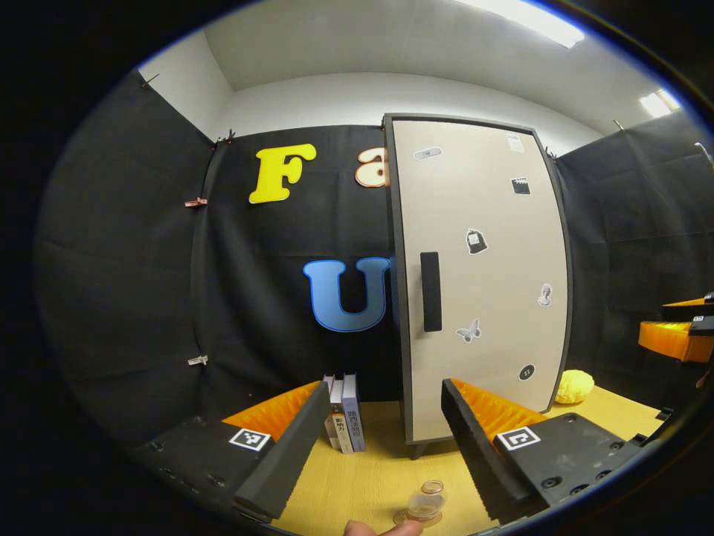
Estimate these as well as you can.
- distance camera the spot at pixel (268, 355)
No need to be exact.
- approx. 83cm
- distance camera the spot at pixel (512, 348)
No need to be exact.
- approx. 36cm
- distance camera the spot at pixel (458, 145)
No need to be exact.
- approx. 40cm
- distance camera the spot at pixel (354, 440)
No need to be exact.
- approx. 47cm
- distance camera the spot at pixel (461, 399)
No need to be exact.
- approx. 11cm
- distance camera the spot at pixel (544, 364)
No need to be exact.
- approx. 35cm
